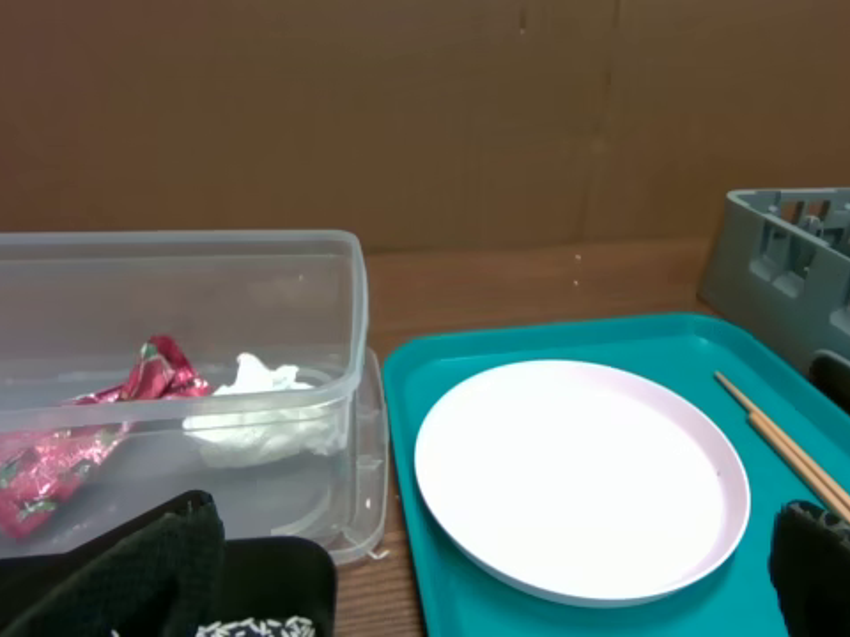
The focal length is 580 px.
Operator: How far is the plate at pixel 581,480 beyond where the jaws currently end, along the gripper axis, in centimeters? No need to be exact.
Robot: 19 cm along the approach axis.
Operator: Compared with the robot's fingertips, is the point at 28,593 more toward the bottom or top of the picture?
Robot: The point at 28,593 is nearer the bottom of the picture than the robot's fingertips.
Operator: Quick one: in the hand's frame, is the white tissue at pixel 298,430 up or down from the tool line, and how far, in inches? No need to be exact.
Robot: Move 3 in down.
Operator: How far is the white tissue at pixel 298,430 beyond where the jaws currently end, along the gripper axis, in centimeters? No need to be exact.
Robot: 12 cm along the approach axis.
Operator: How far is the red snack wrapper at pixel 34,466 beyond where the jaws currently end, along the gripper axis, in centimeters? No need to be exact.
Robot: 11 cm along the approach axis.
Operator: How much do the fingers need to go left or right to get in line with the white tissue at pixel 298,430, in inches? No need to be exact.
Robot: 3 in left, roughly.
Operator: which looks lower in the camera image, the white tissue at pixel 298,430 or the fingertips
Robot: The fingertips are lower in the camera image.
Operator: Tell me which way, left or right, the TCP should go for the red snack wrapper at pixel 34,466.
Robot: My answer: left.
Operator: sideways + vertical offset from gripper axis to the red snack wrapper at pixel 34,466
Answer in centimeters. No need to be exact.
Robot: Go 19 cm left and 8 cm down.
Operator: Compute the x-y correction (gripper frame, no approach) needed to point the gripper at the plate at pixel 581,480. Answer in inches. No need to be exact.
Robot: It's 2 in right and 6 in down in the gripper's frame.
